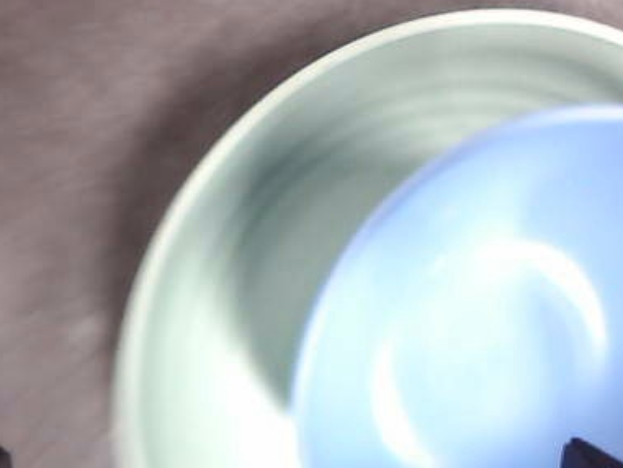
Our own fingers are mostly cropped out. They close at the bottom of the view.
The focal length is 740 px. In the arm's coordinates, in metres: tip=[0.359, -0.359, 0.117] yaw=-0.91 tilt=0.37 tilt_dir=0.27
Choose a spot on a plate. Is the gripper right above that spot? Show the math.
Plate: at (242, 251)
Going straight down, the gripper lands at: (252, 391)
Offset right in the picture ~ -0.003 m
Offset up in the picture ~ 0.037 m
Picture right, in the arm's axes = (cos(yaw), sin(yaw)) = (cos(-0.91), sin(-0.91)) = (0.614, -0.790)
Picture up, in the arm's axes = (-sin(yaw), cos(yaw)) = (0.790, 0.614)
Move = offset right * picture right + offset up * picture up = -0.003 * (0.614, -0.790) + 0.037 * (0.790, 0.614) = (0.027, 0.025) m
Target = tip + move = (0.359, -0.359) + (0.027, 0.025) = (0.386, -0.334) m
Length of the move = sqrt(0.027**2 + 0.025**2) = 0.037 m
Lined up (within 0.02 m)? 0.037 >= 0.02, so no
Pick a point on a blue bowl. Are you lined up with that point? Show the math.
Blue bowl: at (584, 275)
Going straight down, the gripper lands at: (252, 391)
Offset right in the picture ~ 0.092 m
Offset up in the picture ~ 0.030 m
Picture right, in the arm's axes = (cos(yaw), sin(yaw)) = (cos(-0.91), sin(-0.91)) = (0.614, -0.790)
Picture up, in the arm's axes = (-sin(yaw), cos(yaw)) = (0.790, 0.614)
Move = offset right * picture right + offset up * picture up = 0.092 * (0.614, -0.790) + 0.030 * (0.790, 0.614) = (0.080, -0.054) m
Target = tip + move = (0.359, -0.359) + (0.080, -0.054) = (0.439, -0.413) m
Length of the move = sqrt(0.080**2 + (-0.054)**2) = 0.097 m
Lined up (within 0.02 m)? 0.097 >= 0.02, so no
